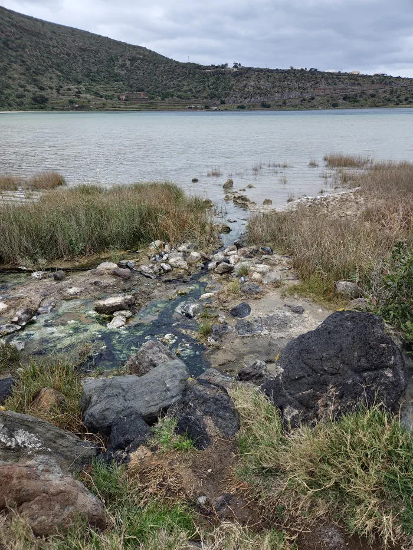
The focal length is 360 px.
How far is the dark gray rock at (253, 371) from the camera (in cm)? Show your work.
Opposite edges: (237, 374), (269, 374)
Physical span ≈ 39.0 cm
Span in the image = 269 - 237 = 32 px
Distance from the camera = focal length × physical span / span in the image = 360 × 39.0 / 32 = 438.8 cm
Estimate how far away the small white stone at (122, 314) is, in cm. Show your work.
Opposite edges: (113, 316), (132, 314)
Physical span ≈ 32.4 cm
Span in the image = √((132 - 113)² + (316 - 314)²) = 19 px
Distance from the camera = focal length × physical span / span in the image = 360 × 32.4 / 19 = 613.9 cm
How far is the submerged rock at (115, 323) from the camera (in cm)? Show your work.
Opposite edges: (107, 324), (126, 321)
Physical span ≈ 31.4 cm
Span in the image = √((126 - 107)² + (324 - 321)²) = 19 px
Distance from the camera = focal length × physical span / span in the image = 360 × 31.4 / 19 = 594.9 cm
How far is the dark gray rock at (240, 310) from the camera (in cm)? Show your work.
Opposite edges: (230, 310), (251, 310)
Physical span ≈ 35.4 cm
Span in the image = 251 - 230 = 21 px
Distance from the camera = focal length × physical span / span in the image = 360 × 35.4 / 21 = 606.9 cm
